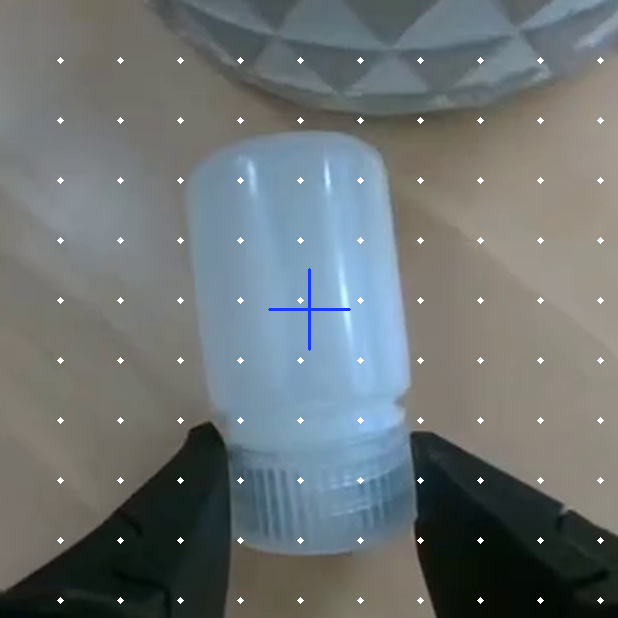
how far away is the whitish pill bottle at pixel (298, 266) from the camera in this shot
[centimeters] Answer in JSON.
{"value_cm": 9.7}
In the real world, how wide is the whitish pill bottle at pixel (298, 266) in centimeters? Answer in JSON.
{"value_cm": 3.3}
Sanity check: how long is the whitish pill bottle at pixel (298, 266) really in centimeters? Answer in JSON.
{"value_cm": 6.5}
